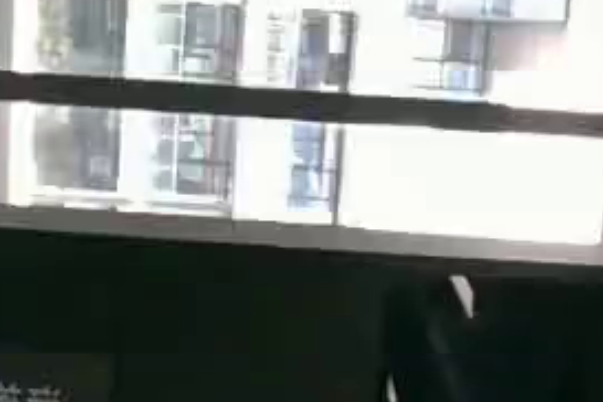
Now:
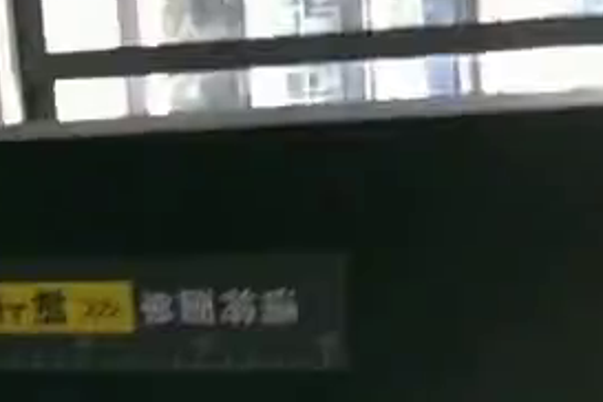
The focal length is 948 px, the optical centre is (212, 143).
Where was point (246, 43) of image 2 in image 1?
[117, 81]
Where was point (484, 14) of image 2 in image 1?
[354, 79]
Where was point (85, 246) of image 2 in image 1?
out of view
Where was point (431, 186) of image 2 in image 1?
[197, 308]
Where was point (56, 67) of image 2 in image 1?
out of view
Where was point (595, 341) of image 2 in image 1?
out of view
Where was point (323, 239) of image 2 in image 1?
[92, 345]
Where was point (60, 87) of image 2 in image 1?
out of view
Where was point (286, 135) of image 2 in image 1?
[68, 244]
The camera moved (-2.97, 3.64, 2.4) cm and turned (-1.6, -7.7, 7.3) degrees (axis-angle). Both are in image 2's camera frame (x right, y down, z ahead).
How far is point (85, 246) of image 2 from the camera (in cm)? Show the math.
Same point in image 1: out of view, so can't triangulate
Depth by eye ~ 38.0 cm
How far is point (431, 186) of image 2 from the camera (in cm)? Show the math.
Same point in image 1: (197, 308)
Lens distortion: small
Corrected for the turn = (197, 308) rotated by (1.6, 7.7, -7.3) degrees = (344, 275)
Disparity in y = 275 - 186 = 89 px
Pixels from centre = 275 - 143 = 132 px
Depth = (focal length * move down - pixels from centre * move ahead) / disparity = (948 * 3.64 - 132 * 2.4) / 89 = (3450.72 - 316.8) / 89 = 3133.92 / 89 = 35.2 cm
